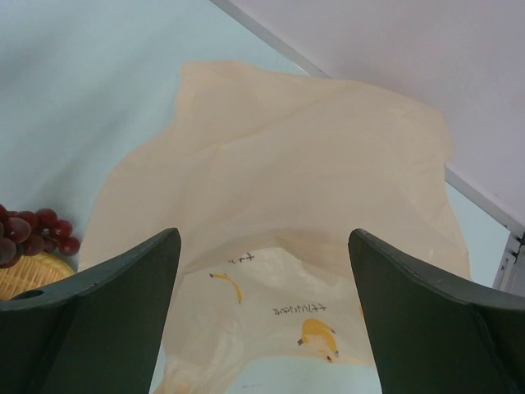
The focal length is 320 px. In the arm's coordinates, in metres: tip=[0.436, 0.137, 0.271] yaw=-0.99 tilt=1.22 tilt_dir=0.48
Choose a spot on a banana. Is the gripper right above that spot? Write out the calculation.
Banana: pixel (225, 277)
Going straight down, the gripper lands at: (211, 277)
Error right in the image ~ 0.014 m
Error up in the image ~ -0.001 m
Image right, in the arm's axes = (cos(yaw), sin(yaw)) = (cos(-0.99), sin(-0.99)) = (0.549, -0.836)
Image up, in the arm's axes = (-sin(yaw), cos(yaw)) = (0.836, 0.549)
Move = error right * image right + error up * image up = 0.014 * (0.549, -0.836) + (-0.001) * (0.836, 0.549) = (0.007, -0.012) m
New position = tip + move = (0.436, 0.137) + (0.007, -0.012) = (0.443, 0.125) m
Distance to move = sqrt(0.007**2 + (-0.012)**2) = 0.014 m
Lined up (within 0.02 m)? 0.014 < 0.02, so yes
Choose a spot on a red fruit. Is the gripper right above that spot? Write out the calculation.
Red fruit: pixel (70, 245)
Going straight down, the gripper lands at: (211, 277)
Error right in the image ~ -0.150 m
Error up in the image ~ 0.027 m
Image right, in the arm's axes = (cos(yaw), sin(yaw)) = (cos(-0.99), sin(-0.99)) = (0.549, -0.836)
Image up, in the arm's axes = (-sin(yaw), cos(yaw)) = (0.836, 0.549)
Move = error right * image right + error up * image up = -0.150 * (0.549, -0.836) + 0.027 * (0.836, 0.549) = (-0.060, 0.140) m
New position = tip + move = (0.436, 0.137) + (-0.060, 0.140) = (0.376, 0.277) m
Distance to move = sqrt((-0.060)**2 + 0.140**2) = 0.152 m
Lined up (within 0.02 m)? 0.152 >= 0.02, so no
